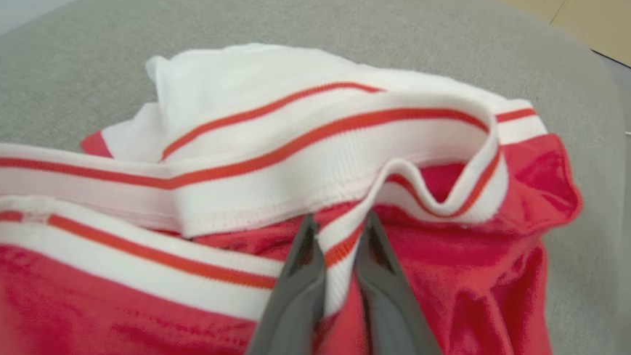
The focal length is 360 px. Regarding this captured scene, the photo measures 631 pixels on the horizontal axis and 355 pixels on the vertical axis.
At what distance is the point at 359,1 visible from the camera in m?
0.340

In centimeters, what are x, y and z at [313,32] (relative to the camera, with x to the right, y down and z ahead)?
(-0.2, -11.7, 28.6)

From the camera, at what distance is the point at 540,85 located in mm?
294

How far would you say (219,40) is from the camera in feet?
0.860

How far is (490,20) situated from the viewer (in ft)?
1.196

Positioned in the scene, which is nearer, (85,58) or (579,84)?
(85,58)

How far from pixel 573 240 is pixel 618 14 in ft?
3.586

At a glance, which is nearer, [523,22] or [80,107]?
[80,107]

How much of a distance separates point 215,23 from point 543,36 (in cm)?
33.3

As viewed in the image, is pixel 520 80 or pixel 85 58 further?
pixel 520 80

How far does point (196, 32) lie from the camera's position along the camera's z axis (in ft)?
0.880

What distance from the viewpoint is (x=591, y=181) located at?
224 mm

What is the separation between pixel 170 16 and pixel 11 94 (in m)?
0.125

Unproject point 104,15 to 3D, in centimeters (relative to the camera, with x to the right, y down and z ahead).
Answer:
(-16.5, -12.7, 27.9)

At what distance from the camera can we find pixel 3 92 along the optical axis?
0.212m

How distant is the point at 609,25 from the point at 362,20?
1.016m

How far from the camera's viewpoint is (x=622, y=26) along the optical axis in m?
0.908
